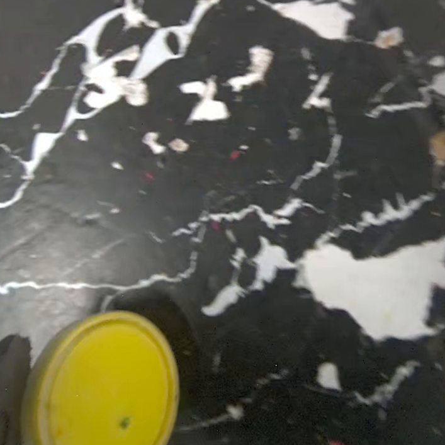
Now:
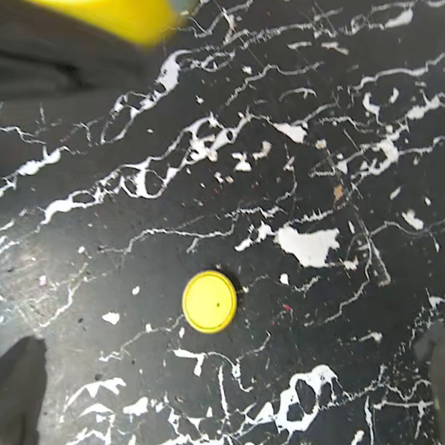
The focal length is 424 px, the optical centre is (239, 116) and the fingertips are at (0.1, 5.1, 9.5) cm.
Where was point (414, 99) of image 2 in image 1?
out of view
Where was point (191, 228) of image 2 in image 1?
[95, 272]
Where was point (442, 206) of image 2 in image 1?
out of view
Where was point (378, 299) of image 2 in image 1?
out of view
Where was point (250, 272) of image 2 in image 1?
[242, 367]
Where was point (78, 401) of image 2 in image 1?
out of view
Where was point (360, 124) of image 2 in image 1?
out of view
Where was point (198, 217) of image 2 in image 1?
[111, 243]
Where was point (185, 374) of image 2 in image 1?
out of view
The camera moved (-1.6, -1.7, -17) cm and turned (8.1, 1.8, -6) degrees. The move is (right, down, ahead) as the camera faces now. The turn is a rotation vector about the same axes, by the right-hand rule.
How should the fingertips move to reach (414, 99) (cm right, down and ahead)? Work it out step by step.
Match in image 1: out of view, so can't triangulate
Estimated depth ≈ 31.2 cm
Right of the camera = (x - centre x) × depth / focal length = (414 - 239) × 31.2 / 424 = 12.9 cm
Down from the camera = (y - centre y) × depth / focal length = (99 - 116) × 31.2 / 424 = -1.3 cm
From the fingertips = (right, down, depth) - fingertips = (12.9, -1.3, 31.2) - (0.1, 5.1, 9.5) = (12.8, -6.4, 21.7) cm
Would the fingertips close on that exact spot? no
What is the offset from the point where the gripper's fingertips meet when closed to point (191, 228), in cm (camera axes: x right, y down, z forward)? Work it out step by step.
Match in image 1: (95, 272)
Lens distortion: small
Corrected for the turn = (95, 272) rotated by (-8.1, -1.8, 6) degrees = (50, 328)
Parallax in x = 50 - 191 = -141 px
Pixels from centre = 50 - 239 = -189 px
Depth = (focal length × move right - pixels from centre × move ahead) / parallax = (424 × (-1.6) - (-189) × (-17)) / (-141) = (-678.4 - 3213) / (-141) = -3891.4 / (-141) = 27.6 cm
Right of the camera ≈ -3.2 cm
Down from the camera ≈ 6.8 cm
From the fingertips = (right, down, depth) - fingertips = (-3.2, 6.8, 27.6) - (0.1, 5.1, 9.5) = (-3.3, 1.7, 18.1) cm
Would the fingertips close on that exact spot? no
